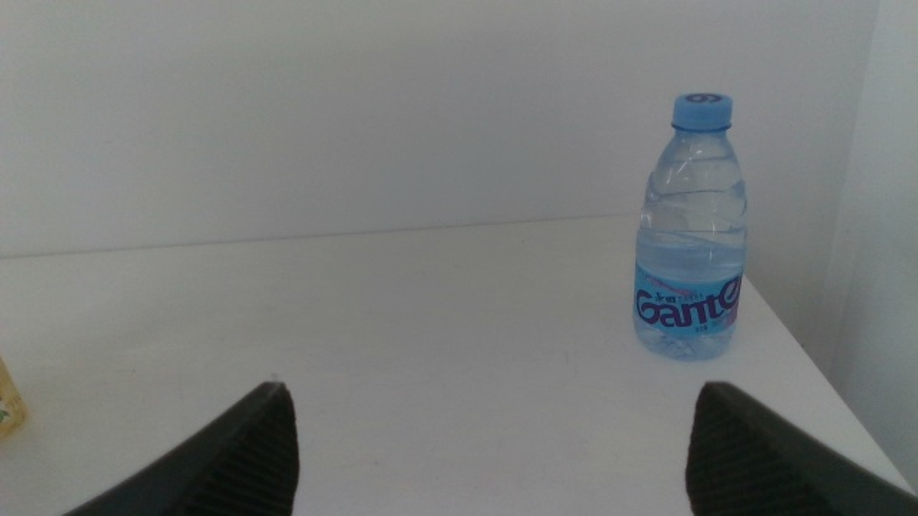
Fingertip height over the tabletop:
168 mm.
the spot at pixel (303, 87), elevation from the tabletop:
144 mm.
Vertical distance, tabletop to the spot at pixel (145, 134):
114 mm.
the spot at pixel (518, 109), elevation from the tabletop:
110 mm.
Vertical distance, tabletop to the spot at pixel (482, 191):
35 mm.
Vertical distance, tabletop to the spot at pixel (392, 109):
119 mm.
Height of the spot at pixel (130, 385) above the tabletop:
0 mm.
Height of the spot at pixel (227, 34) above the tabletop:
192 mm.
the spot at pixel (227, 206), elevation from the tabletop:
41 mm.
